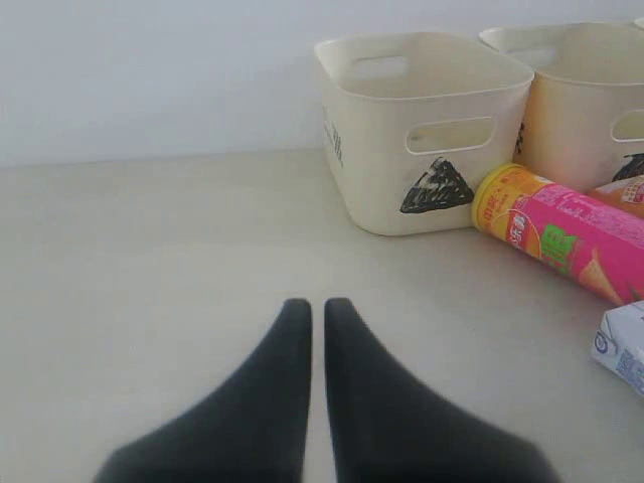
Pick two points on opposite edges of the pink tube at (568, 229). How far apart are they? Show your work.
Actual span ≈ 6.3 cm
Endpoints: (549, 265), (587, 196)
Span in the image = √((587 - 549)² + (265 - 196)²) = 79 px
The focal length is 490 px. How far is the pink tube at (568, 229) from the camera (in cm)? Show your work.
Depth = focal length × actual span / span in the image = 490 × 6.3 / 79 = 39.1 cm
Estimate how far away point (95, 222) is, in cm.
54.0
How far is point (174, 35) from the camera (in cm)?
60.3
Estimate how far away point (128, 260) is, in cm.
47.9
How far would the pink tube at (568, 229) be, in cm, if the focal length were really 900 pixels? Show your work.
Depth = focal length × actual span / span in the image = 900 × 6.3 / 79 = 71.8 cm
